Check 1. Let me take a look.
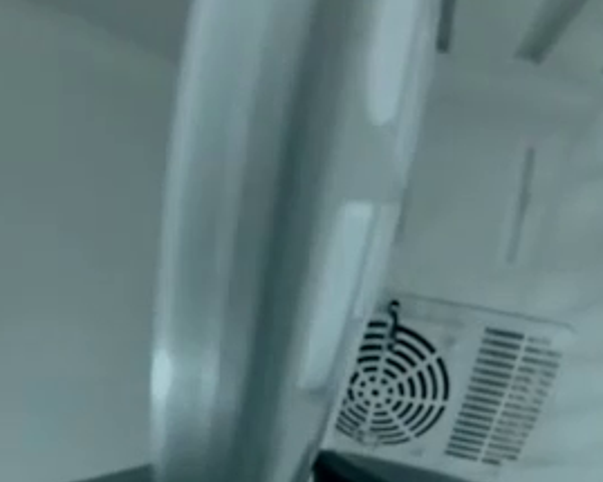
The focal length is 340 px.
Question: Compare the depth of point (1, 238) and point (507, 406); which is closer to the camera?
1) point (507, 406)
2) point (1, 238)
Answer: 2) point (1, 238)

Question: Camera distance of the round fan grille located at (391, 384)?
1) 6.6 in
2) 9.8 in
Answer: 1) 6.6 in

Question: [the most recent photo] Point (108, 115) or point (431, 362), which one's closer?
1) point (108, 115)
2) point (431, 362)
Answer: 1) point (108, 115)

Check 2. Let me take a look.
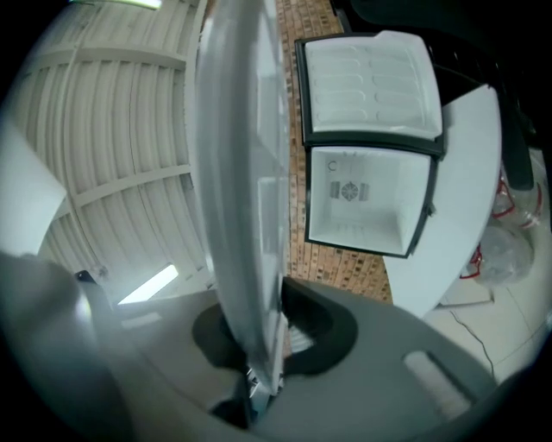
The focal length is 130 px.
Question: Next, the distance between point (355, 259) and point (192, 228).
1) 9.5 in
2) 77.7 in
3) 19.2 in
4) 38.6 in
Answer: 2) 77.7 in

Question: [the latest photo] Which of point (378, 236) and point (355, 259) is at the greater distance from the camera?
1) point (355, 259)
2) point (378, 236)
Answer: 1) point (355, 259)

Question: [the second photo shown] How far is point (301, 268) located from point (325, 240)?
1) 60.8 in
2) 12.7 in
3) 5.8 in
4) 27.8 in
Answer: 4) 27.8 in

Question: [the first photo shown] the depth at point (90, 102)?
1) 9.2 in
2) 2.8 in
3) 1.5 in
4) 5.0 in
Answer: 4) 5.0 in

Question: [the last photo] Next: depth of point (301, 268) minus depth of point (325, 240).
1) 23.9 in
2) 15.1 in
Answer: 1) 23.9 in

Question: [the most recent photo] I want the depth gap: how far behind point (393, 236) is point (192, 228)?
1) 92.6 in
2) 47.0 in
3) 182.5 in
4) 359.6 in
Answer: 2) 47.0 in

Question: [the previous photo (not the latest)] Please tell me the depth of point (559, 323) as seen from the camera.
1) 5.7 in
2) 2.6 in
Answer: 1) 5.7 in

